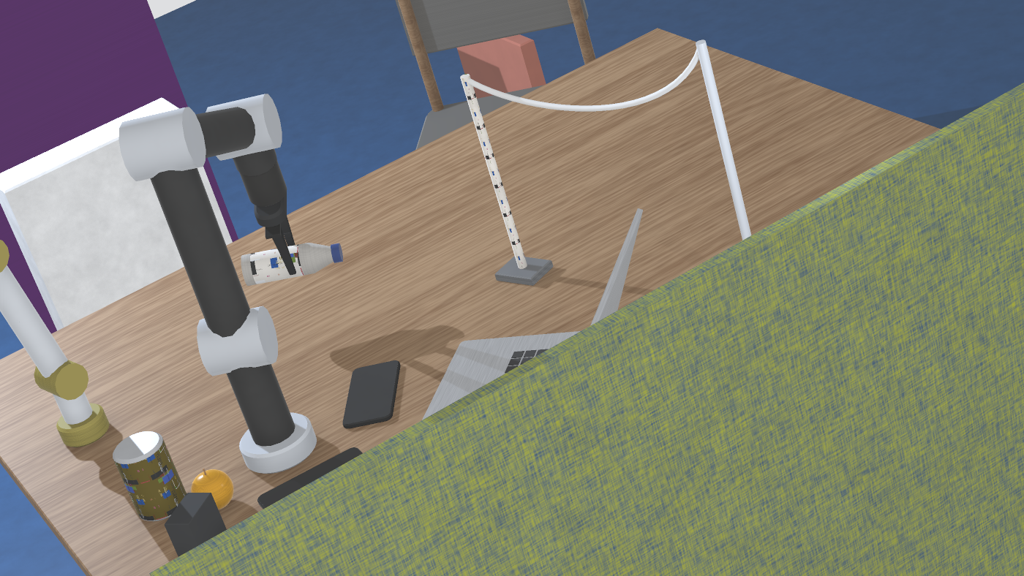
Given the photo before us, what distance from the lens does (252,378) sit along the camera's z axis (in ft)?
9.018

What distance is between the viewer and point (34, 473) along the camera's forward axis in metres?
2.984

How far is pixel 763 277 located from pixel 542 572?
0.438 m

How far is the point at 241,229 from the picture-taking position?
5.446 meters

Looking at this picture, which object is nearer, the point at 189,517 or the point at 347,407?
the point at 189,517

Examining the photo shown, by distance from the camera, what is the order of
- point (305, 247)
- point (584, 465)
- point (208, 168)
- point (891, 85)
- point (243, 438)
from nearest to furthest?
point (584, 465) → point (243, 438) → point (305, 247) → point (208, 168) → point (891, 85)

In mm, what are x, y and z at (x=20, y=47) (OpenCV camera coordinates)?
(-1102, -538, 4395)

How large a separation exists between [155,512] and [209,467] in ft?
0.422

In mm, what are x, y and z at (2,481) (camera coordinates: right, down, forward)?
(-1196, 454, 4604)

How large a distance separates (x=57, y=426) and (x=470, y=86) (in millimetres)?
824

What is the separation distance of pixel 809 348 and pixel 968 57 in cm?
295.8

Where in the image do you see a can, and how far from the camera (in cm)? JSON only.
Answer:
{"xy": [149, 475], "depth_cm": 273.7}

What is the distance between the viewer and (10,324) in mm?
2911

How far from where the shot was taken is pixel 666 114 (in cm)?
347.6

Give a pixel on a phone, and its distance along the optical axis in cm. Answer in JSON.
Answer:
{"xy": [371, 395], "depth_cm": 290.2}

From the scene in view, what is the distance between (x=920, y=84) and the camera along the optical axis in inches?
201.02

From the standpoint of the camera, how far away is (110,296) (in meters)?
3.981

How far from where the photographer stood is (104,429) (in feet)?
9.916
